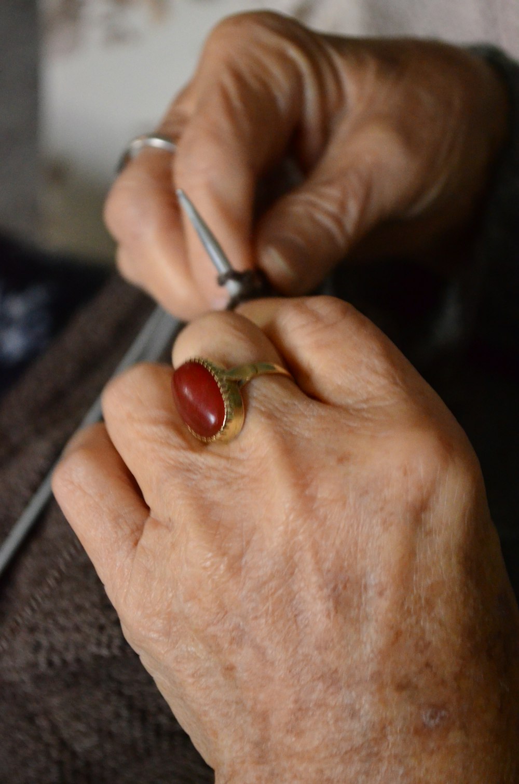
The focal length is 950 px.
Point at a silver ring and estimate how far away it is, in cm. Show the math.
Location: (144, 144)
Edge pixels: (119, 160), (170, 138)
Apparent size = √((170 - 119)² + (160 - 138)²) = 56 px
True size ≈ 1.7 cm
Distance = focal length × true size / apparent size = 950 × 1.7 / 56 = 28.8 cm
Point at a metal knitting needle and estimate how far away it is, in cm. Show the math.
Location: (222, 262)
Edge pixels: (176, 191), (253, 298)
Apparent size = √((253 - 176)² + (298 - 191)²) = 132 px
True size ≈ 3.3 cm
Distance = focal length × true size / apparent size = 950 × 3.3 / 132 = 23.8 cm
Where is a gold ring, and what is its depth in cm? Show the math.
Location: (215, 396)
Edge pixels: (180, 415), (277, 364)
Apparent size = √((277 - 180)² + (415 - 364)²) = 110 px
True size ≈ 2.2 cm
Distance = focal length × true size / apparent size = 950 × 2.2 / 110 = 19.0 cm
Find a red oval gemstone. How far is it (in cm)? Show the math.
Location: (198, 399)
Edge pixels: (184, 362), (213, 435)
Apparent size = √((213 - 184)² + (435 - 362)²) = 79 px
True size ≈ 1.6 cm
Distance = focal length × true size / apparent size = 950 × 1.6 / 79 = 19.2 cm
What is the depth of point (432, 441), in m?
0.184
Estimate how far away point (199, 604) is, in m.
0.190
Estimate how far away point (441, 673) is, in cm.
17.8
